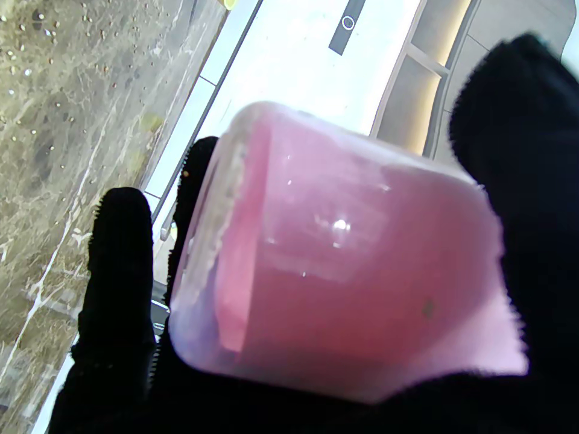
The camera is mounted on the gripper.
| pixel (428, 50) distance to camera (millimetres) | 761 |
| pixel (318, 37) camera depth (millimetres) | 676 |
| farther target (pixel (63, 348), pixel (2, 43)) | pixel (63, 348) |
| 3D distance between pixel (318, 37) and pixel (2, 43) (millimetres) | 637 |
